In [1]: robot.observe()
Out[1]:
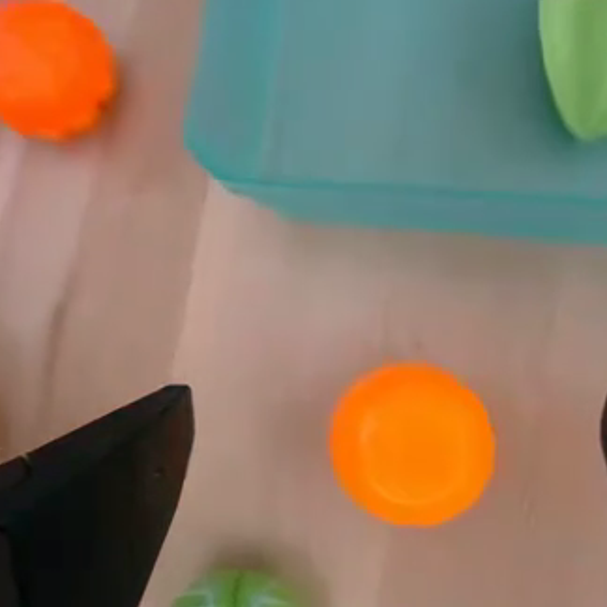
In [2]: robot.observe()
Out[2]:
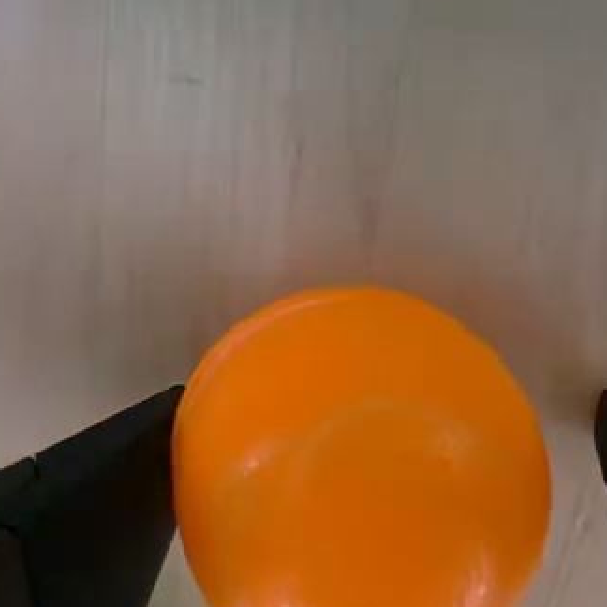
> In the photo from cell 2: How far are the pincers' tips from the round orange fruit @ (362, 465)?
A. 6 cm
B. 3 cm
B
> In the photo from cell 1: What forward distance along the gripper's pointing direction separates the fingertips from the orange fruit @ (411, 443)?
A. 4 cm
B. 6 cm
B
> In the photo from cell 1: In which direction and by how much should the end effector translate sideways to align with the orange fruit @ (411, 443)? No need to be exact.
Right: 1 cm.
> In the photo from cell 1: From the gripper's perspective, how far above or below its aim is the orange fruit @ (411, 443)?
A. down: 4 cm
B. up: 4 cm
A
